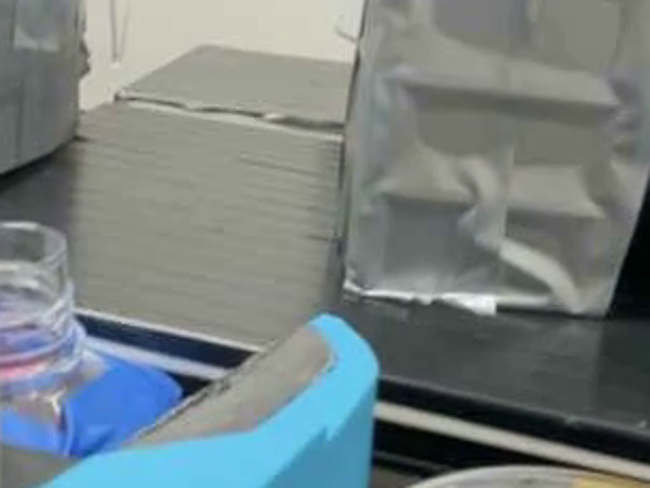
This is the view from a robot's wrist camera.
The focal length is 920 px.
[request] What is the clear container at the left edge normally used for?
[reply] It is normally used for holding liquids or other contents.
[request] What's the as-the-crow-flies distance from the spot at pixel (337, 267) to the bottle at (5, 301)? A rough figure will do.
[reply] 13 cm
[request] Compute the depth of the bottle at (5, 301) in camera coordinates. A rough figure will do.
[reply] 22 cm
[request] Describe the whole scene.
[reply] A bright blue piece with a grey inner surface reaches into the view from the bottom, near a clear container and a darker blue item at the left. Behind them, silvery-grey wrapped or covered objects and a grey ribbed block sit on a black surface. A pale wall is visible at the back.
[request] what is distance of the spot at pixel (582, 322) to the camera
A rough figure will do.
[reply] 30 cm
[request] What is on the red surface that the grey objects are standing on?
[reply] The surface is black, not red; grey and silvery objects stand on it.
